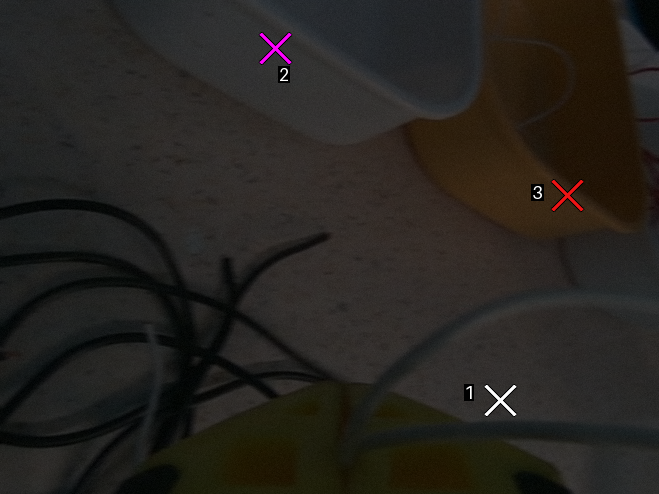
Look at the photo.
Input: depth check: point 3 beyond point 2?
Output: yes
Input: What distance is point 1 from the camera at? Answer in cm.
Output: 28.8 centimetres
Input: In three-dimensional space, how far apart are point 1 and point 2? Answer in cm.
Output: 21.7 centimetres
